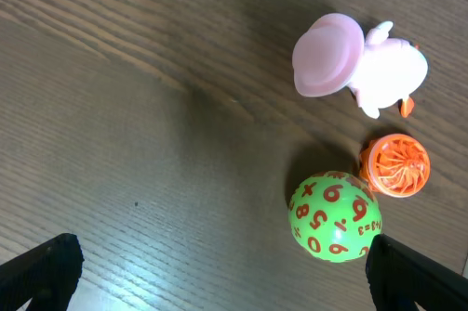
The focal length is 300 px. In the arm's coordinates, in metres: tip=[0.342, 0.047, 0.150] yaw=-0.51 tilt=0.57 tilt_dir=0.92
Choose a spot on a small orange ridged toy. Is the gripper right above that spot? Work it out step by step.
Small orange ridged toy: pixel (395, 159)
Where the gripper would land: (199, 205)
Gap right in the image ≈ 0.158 m
Gap up in the image ≈ 0.040 m
Image right, in the arm's axes = (cos(yaw), sin(yaw)) = (cos(-0.51), sin(-0.51)) = (0.873, -0.488)
Image up, in the arm's axes = (-sin(yaw), cos(yaw)) = (0.488, 0.873)
Move = gap right · image right + gap up · image up = 0.158 · (0.873, -0.488) + 0.040 · (0.488, 0.873) = (0.157, -0.042) m
New position = tip + move = (0.342, 0.047) + (0.157, -0.042) = (0.499, 0.005) m
Length of the move = √(0.157² + (-0.042)²) = 0.163 m
Lined up (within 0.02 m)? 0.163 ≥ 0.02, so no
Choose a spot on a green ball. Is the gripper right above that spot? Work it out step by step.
Green ball: pixel (335, 217)
Where the gripper would land: (199, 205)
Gap right in the image ≈ 0.087 m
Gap up in the image ≈ -0.002 m
Image right, in the arm's axes = (cos(yaw), sin(yaw)) = (cos(-0.51), sin(-0.51)) = (0.873, -0.488)
Image up, in the arm's axes = (-sin(yaw), cos(yaw)) = (0.488, 0.873)
Move = gap right · image right + gap up · image up = 0.087 · (0.873, -0.488) + (-0.002) · (0.488, 0.873) = (0.075, -0.044) m
New position = tip + move = (0.342, 0.047) + (0.075, -0.044) = (0.417, 0.003) m
Length of the move = √(0.075² + (-0.044)²) = 0.087 m
Lined up (within 0.02 m)? 0.087 ≥ 0.02, so no
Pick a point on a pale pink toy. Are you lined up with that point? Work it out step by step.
Pale pink toy: pixel (377, 65)
Where the gripper would land: (199, 205)
Gap right in the image ≈ 0.135 m
Gap up in the image ≈ 0.112 m
Image right, in the arm's axes = (cos(yaw), sin(yaw)) = (cos(-0.51), sin(-0.51)) = (0.873, -0.488)
Image up, in the arm's axes = (-sin(yaw), cos(yaw)) = (0.488, 0.873)
Move = gap right · image right + gap up · image up = 0.135 · (0.873, -0.488) + 0.112 · (0.488, 0.873) = (0.173, 0.032) m
New position = tip + move = (0.342, 0.047) + (0.173, 0.032) = (0.515, 0.079) m
Length of the move = √(0.173² + 0.032²) = 0.176 m
Lined up (within 0.02 m)? 0.176 ≥ 0.02, so no
